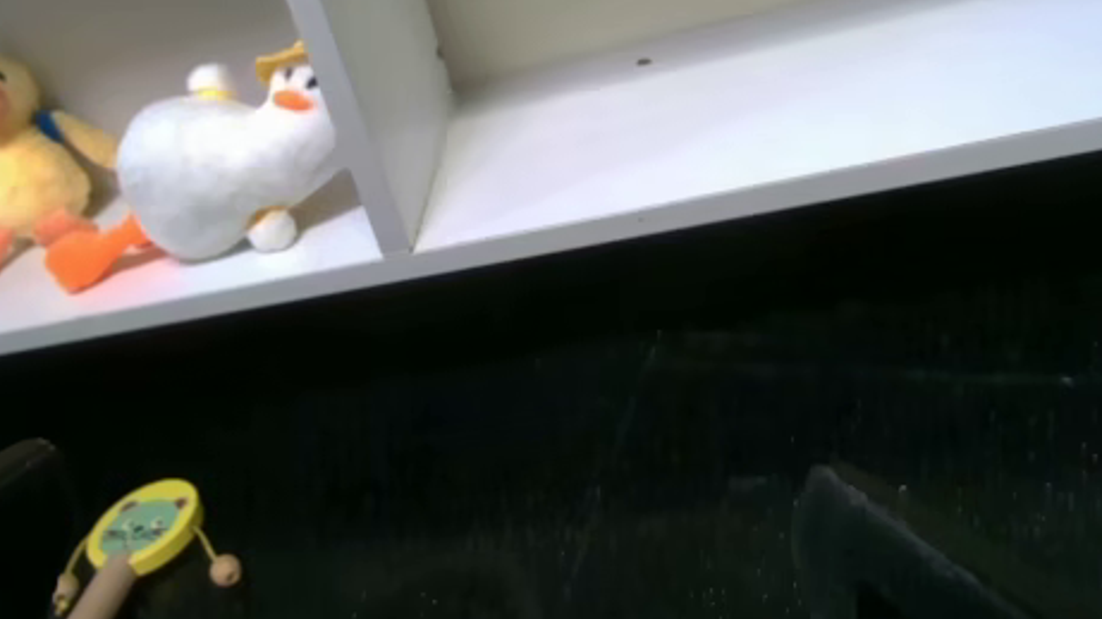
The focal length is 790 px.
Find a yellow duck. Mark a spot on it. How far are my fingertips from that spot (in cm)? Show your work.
Where the fingertips would meet: at (445, 463), depth ≈ 9.9 cm
Yellow duck: at (29, 182), depth ≈ 44.5 cm
Ahead = object depth - fingertip depth = 44.5 - 9.9 = 34.6 cm
Right of the fingertips ≈ -23.6 cm
Down from the fingertips ≈ -5.3 cm
Distance = √(ahead² + right² + down²) = √(34.6² + (-23.6)² + (-5.3)²) = 42.2 cm
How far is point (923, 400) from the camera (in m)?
0.291
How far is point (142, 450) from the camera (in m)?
0.406
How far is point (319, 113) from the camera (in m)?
0.339
